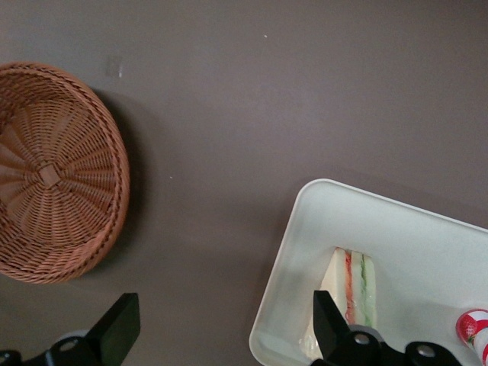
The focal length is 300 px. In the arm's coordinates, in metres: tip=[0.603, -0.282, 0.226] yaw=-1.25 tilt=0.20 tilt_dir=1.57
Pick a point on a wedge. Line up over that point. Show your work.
Wedge: at (346, 294)
Going straight down, the gripper lands at: (269, 209)
Error right in the picture ~ 0.094 m
Error up in the picture ~ -0.092 m
Picture right, in the arm's axes = (cos(yaw), sin(yaw)) = (cos(-1.25), sin(-1.25)) = (0.315, -0.949)
Picture up, in the arm's axes = (-sin(yaw), cos(yaw)) = (0.949, 0.315)
Move = error right * picture right + error up * picture up = 0.094 * (0.315, -0.949) + (-0.092) * (0.949, 0.315) = (-0.058, -0.118) m
Target = tip + move = (0.603, -0.282) + (-0.058, -0.118) = (0.545, -0.400) m
Length of the move = sqrt((-0.058)**2 + (-0.118)**2) = 0.131 m
Lined up to begin with (within 0.02 m)? 0.131 >= 0.02, so no
